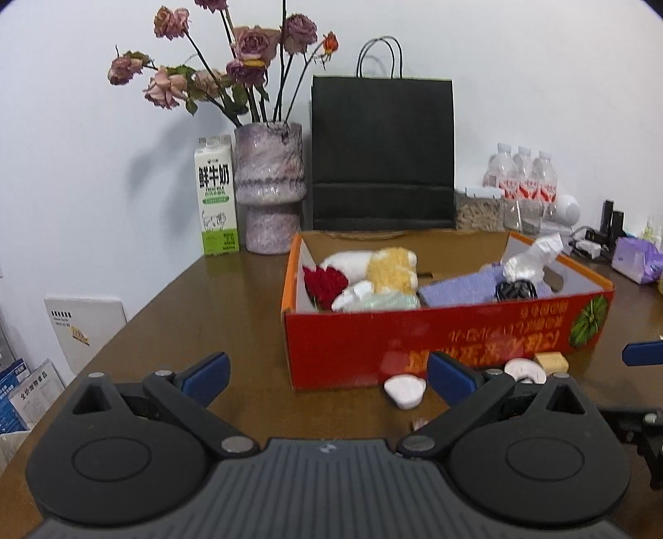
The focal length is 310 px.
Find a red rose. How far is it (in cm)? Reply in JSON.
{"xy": [325, 285], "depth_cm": 30.3}
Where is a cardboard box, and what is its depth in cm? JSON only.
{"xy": [332, 348], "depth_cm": 21.3}
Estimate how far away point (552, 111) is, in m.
0.534
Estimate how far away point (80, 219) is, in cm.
66.7
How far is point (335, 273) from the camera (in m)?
0.318
